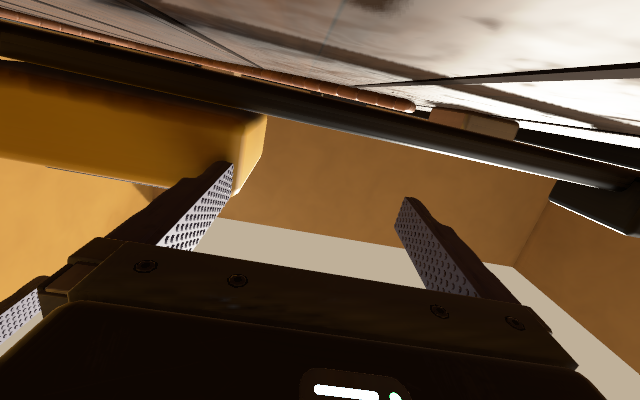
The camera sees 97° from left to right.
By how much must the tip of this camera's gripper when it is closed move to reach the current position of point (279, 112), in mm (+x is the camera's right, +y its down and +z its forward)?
(-28, -62, 23)

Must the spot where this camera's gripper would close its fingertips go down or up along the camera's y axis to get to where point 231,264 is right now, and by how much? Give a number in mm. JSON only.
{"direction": "down", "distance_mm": 18}

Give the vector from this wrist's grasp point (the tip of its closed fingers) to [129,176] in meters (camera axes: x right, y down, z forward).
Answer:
(-0.119, -0.013, -0.007)

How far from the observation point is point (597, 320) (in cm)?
278.0

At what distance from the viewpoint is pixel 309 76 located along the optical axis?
54.0 centimetres

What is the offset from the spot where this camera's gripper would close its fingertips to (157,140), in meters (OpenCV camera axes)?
(-0.097, -0.034, -0.014)

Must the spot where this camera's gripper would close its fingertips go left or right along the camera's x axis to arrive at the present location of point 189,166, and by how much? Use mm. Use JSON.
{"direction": "left", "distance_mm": 80}

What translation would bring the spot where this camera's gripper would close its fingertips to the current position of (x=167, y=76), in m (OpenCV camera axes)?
(-0.103, -0.083, 0.009)

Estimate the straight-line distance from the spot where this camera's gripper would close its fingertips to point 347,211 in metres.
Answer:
3.25

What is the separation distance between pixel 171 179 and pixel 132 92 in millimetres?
60

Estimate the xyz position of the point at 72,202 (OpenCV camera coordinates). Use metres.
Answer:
(-1.742, 0.018, 1.999)

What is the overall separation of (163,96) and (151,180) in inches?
2.38

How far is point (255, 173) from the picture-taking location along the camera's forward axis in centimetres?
318.5

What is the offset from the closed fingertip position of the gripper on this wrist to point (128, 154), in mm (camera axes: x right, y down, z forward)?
(-115, -26, -12)

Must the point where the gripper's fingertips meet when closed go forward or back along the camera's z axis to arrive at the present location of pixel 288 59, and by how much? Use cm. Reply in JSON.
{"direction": "forward", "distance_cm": 11.0}

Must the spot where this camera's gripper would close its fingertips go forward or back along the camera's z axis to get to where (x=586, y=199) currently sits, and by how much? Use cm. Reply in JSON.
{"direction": "forward", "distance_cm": 9.3}

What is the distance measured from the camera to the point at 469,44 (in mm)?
94

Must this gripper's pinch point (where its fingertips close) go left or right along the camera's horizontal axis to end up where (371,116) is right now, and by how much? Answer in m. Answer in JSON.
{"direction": "right", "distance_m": 0.040}

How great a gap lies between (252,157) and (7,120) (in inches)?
5.55

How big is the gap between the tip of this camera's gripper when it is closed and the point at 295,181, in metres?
3.08
